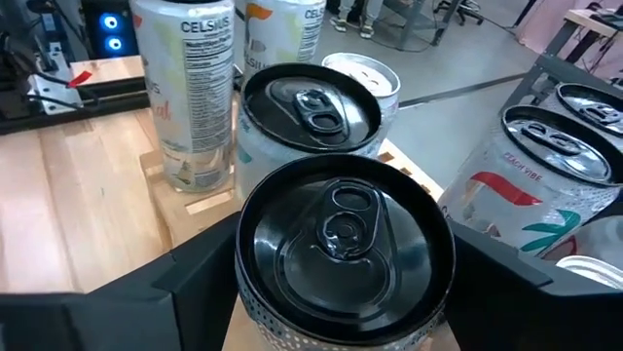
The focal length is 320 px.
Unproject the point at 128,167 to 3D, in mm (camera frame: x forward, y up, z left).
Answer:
(483, 9, 276)

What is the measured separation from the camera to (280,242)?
85mm

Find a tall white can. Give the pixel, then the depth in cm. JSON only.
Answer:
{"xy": [190, 93], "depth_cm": 19.8}

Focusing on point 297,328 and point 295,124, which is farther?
point 295,124

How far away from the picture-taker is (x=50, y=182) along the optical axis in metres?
0.437

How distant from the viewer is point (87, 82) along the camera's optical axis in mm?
586

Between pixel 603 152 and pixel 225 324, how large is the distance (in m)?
0.171

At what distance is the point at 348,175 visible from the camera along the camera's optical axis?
9.7 centimetres

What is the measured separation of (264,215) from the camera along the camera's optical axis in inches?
3.51

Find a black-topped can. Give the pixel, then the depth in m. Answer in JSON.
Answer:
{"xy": [343, 243], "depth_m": 0.082}

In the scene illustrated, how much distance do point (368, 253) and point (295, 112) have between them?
5.8 centimetres

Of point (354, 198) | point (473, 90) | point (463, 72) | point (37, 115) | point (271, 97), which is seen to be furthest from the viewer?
point (463, 72)

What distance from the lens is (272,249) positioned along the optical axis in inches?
3.30

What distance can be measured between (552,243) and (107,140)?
0.576 m

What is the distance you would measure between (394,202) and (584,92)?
0.588 ft

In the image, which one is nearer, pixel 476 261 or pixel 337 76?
pixel 476 261

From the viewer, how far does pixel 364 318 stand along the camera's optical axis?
7.4cm

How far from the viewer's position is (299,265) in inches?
3.18

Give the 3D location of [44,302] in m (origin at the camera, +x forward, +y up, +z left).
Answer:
(0.036, -0.015, 0.030)
